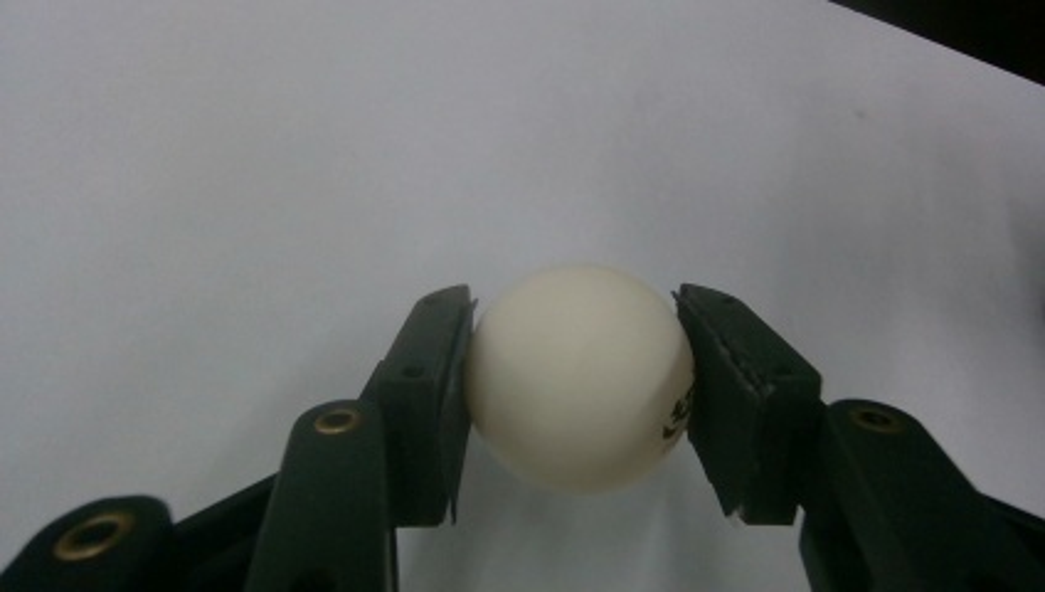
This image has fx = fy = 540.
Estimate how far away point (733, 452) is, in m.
0.070
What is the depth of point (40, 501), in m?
0.104
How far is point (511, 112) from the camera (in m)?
0.186
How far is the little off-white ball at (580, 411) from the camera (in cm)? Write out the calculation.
True span: about 3.2 cm
Edge pixels: (580, 267), (580, 492)
Span in pixels = 492 - 267 = 225 px
Depth = focal length * true span / span in pixels = 540 * 3.2 / 225 = 7.7 cm
